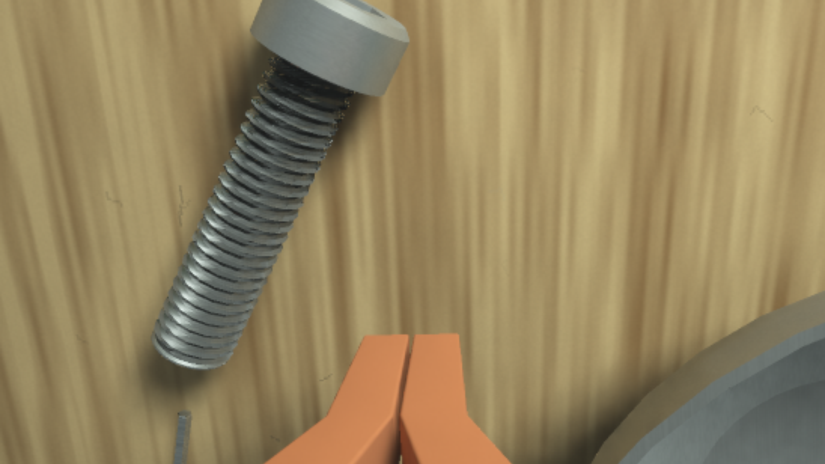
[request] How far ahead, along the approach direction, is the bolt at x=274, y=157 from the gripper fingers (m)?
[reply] Measured along the approach axis, the fingertips are short of the bolt at x=274, y=157 by 0.026 m.
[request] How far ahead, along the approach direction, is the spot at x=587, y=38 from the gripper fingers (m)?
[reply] Measured along the approach axis, the fingertips are short of the spot at x=587, y=38 by 0.051 m.
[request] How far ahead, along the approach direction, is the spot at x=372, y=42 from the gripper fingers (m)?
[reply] Measured along the approach axis, the fingertips are short of the spot at x=372, y=42 by 0.022 m.
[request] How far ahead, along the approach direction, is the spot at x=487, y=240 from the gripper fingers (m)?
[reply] Measured along the approach axis, the fingertips are short of the spot at x=487, y=240 by 0.051 m.
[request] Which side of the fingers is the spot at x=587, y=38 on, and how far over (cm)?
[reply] The arm's lateral step to align the jaws with the spot at x=587, y=38 is 3.9 cm right.
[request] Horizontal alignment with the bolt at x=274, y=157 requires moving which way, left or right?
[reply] To reach the bolt at x=274, y=157, the hand has to go left.
